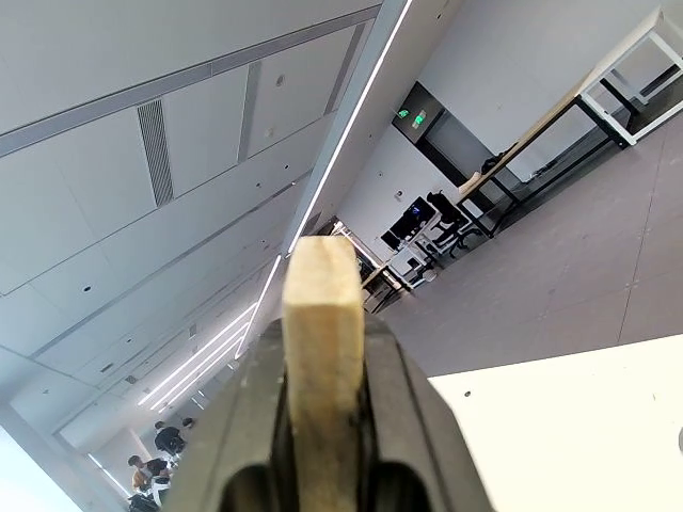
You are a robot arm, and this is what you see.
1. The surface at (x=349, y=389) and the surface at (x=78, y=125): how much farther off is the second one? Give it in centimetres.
160.0
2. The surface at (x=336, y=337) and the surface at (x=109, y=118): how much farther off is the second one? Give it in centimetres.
169.1
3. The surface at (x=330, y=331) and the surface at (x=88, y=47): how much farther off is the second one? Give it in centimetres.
138.0
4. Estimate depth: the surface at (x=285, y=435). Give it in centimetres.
6.4
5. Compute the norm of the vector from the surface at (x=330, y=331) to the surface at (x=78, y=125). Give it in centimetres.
224.0
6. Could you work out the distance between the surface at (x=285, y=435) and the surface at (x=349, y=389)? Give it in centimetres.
1.5
